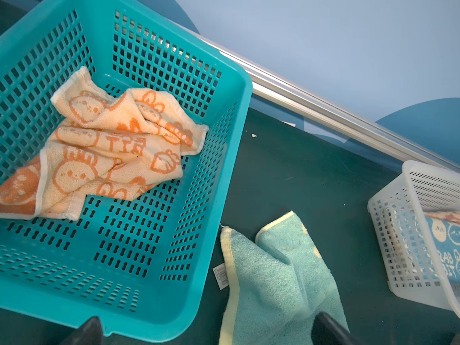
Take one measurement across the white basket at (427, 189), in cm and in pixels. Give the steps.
True size ≈ 26.0 cm
Edge pixels: (438, 167), (438, 307)
Size in the image = 307 - 167 = 140 px
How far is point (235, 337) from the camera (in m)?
0.28
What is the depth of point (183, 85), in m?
0.33
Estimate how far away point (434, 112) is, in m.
0.41
